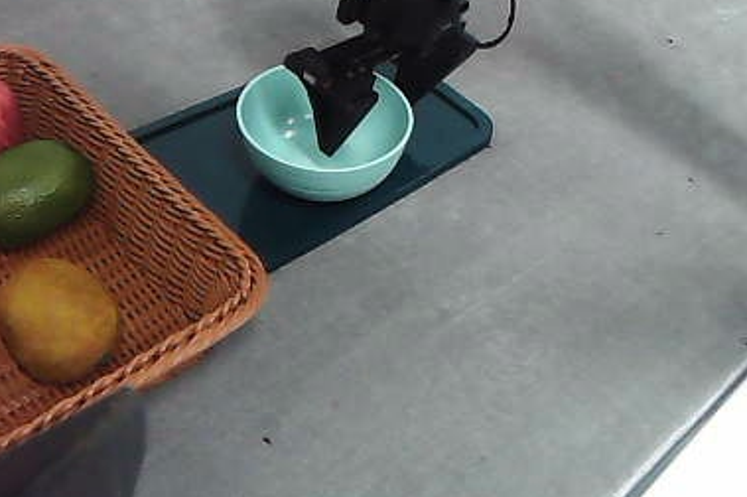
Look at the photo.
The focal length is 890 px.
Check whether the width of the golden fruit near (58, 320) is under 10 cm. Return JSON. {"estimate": true}
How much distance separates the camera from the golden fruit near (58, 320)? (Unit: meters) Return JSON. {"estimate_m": 0.473}
